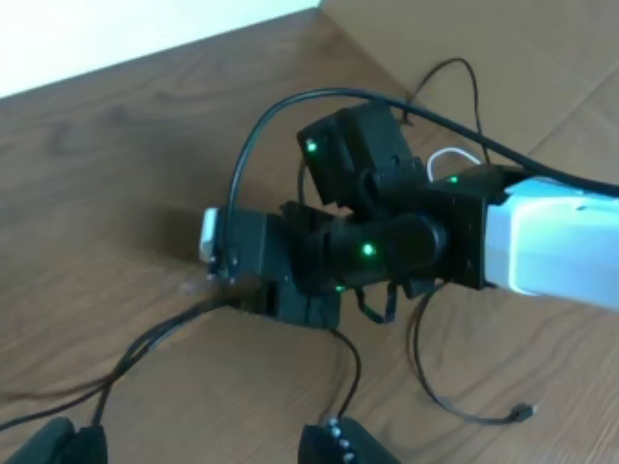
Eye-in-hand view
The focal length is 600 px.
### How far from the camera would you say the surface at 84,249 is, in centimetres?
roughly 56.5 centimeters

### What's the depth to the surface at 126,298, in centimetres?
roughly 55.5 centimeters

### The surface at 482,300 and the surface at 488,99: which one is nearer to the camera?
the surface at 482,300

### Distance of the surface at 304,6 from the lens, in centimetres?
roughly 97.6 centimeters

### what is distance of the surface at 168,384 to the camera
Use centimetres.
roughly 52.3 centimeters

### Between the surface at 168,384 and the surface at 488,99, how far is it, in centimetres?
roughly 62.0 centimeters

